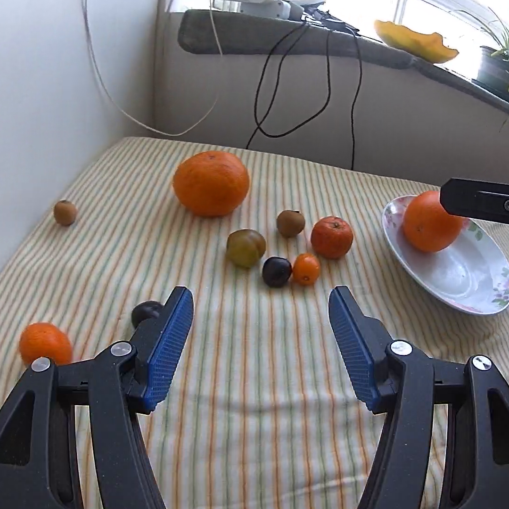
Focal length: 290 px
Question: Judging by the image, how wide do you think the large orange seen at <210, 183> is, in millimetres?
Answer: ~70 millimetres.

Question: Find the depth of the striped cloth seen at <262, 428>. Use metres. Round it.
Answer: ~0.14 metres.

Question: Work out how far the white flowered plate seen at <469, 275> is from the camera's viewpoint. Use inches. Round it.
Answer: ~10 inches.

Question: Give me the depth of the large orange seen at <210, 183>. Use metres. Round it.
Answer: ~0.26 metres.

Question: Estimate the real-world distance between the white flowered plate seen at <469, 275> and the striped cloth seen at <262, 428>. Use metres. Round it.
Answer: ~0.27 metres.

